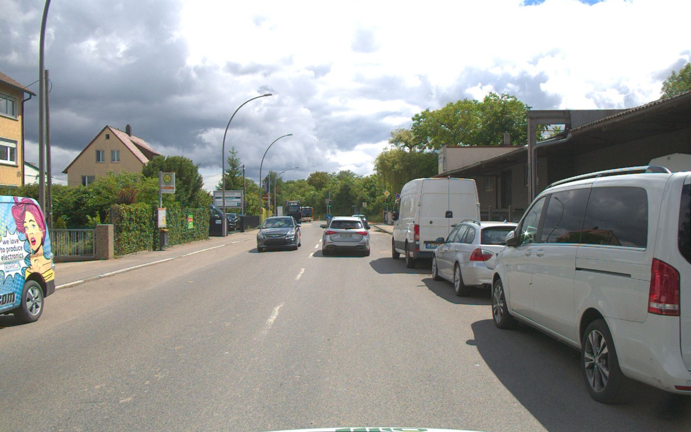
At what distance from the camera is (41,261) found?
9.01 meters

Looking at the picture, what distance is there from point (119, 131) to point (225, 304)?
2574 inches

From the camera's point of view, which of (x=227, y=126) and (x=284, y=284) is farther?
(x=227, y=126)

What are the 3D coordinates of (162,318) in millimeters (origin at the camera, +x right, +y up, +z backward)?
(-2790, -1492, -8582)

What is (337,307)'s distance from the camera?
9.56m

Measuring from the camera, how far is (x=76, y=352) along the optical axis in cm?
660

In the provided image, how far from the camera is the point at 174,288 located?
12478mm

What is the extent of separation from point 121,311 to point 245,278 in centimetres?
436

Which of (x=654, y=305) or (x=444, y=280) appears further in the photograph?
(x=444, y=280)

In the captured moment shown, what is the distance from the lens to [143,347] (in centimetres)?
662

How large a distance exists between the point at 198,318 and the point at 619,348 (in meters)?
5.91

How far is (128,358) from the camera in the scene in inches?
246

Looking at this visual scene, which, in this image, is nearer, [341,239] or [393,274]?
[393,274]

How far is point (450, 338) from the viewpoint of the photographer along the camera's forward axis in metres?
7.26

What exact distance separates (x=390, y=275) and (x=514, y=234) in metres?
7.56

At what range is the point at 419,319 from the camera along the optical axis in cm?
871

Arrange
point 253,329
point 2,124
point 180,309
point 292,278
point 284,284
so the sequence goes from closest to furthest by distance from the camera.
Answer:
point 253,329 → point 180,309 → point 284,284 → point 292,278 → point 2,124

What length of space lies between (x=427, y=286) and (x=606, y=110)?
433 inches

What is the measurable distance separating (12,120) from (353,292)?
1318 inches

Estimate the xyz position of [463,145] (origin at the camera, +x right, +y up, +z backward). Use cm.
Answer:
(1215, 687, -6265)

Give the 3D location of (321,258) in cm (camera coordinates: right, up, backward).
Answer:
(-103, -151, -2008)

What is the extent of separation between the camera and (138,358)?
246 inches

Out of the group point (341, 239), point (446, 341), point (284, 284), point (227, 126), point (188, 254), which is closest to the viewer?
point (446, 341)
